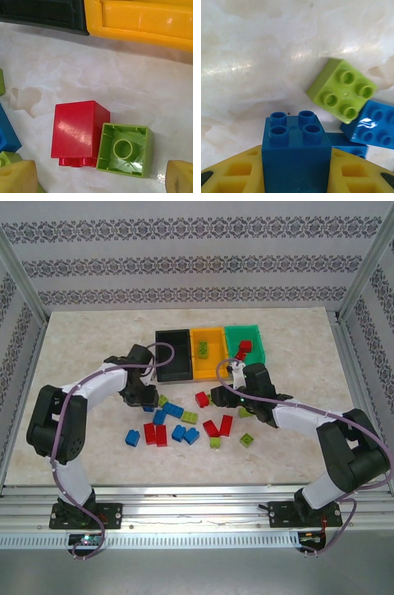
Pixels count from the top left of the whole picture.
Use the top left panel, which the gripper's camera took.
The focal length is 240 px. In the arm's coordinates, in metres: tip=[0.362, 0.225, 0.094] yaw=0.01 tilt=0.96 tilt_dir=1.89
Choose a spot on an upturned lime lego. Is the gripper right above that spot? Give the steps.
Upturned lime lego: at (124, 149)
Going straight down, the gripper lands at: (142, 180)
Error right in the image ≈ -0.011 m
Error up in the image ≈ 0.019 m
Image right, in the arm's axes = (cos(yaw), sin(yaw)) = (cos(0.01), sin(0.01)) = (1.000, 0.010)
Image up, in the arm's axes = (-sin(yaw), cos(yaw)) = (-0.010, 1.000)
Move = error right × image right + error up × image up = -0.011 × (1.000, 0.010) + 0.019 × (-0.010, 1.000) = (-0.011, 0.019) m
Target = tip + move = (0.362, 0.225) + (-0.011, 0.019) = (0.351, 0.244) m
Distance to move = √((-0.011)² + 0.019²) = 0.022 m
Lined up (within 0.02 m)? 0.022 ≥ 0.02, so no
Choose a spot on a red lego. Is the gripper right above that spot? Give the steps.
Red lego: at (79, 131)
Going straight down, the gripper lands at: (142, 180)
Error right in the image ≈ -0.037 m
Error up in the image ≈ 0.031 m
Image right, in the arm's axes = (cos(yaw), sin(yaw)) = (cos(0.01), sin(0.01)) = (1.000, 0.010)
Image up, in the arm's axes = (-sin(yaw), cos(yaw)) = (-0.010, 1.000)
Move = error right × image right + error up × image up = -0.037 × (1.000, 0.010) + 0.031 × (-0.010, 1.000) = (-0.037, 0.031) m
Target = tip + move = (0.362, 0.225) + (-0.037, 0.031) = (0.325, 0.256) m
Distance to move = √((-0.037)² + 0.031²) = 0.048 m
Lined up (within 0.02 m)? 0.048 ≥ 0.02, so no
